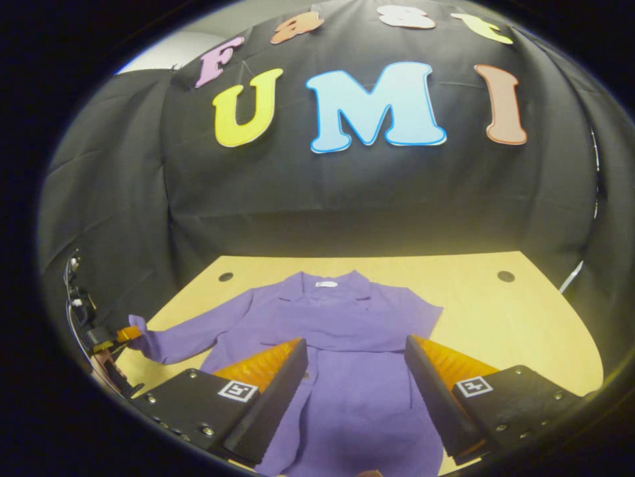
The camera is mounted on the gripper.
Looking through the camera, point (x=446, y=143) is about 40.3cm away.
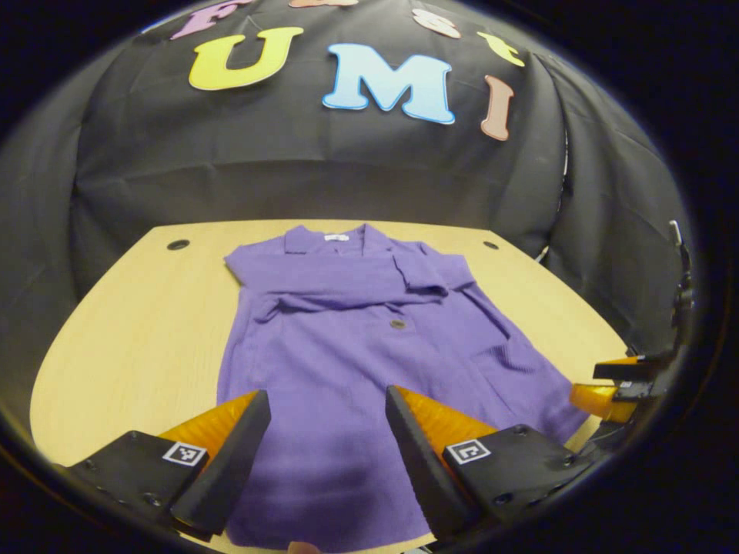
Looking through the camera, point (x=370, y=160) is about 63.6cm away.
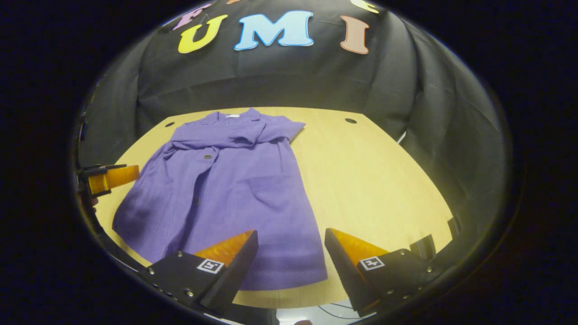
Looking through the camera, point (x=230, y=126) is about 43.0cm away.
